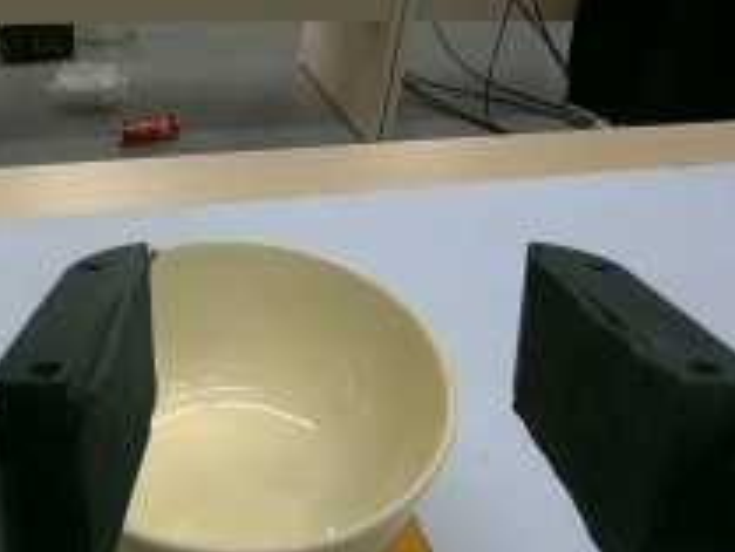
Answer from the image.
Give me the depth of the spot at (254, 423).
27.0 cm

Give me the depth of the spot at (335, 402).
26.5 cm

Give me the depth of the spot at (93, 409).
7.1 cm

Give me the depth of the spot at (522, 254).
40.9 cm

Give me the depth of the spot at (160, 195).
43.7 cm

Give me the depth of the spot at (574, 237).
42.9 cm

